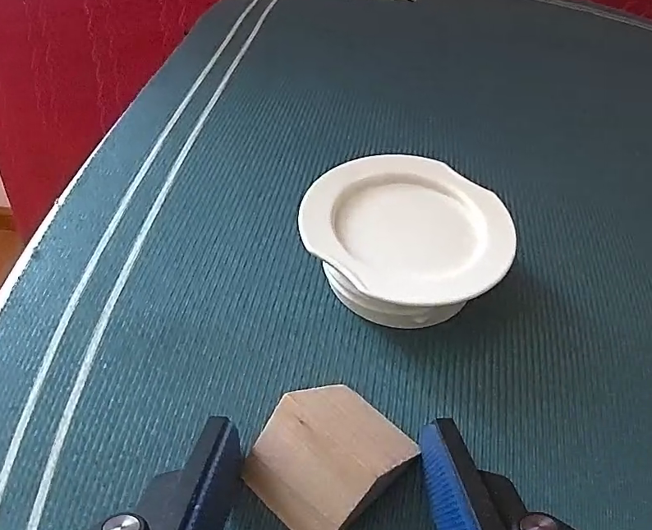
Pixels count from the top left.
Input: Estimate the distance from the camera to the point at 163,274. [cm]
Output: About 16.4 cm
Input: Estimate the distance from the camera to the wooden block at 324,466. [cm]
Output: About 10.7 cm
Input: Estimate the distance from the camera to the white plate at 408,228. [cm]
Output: About 15.2 cm
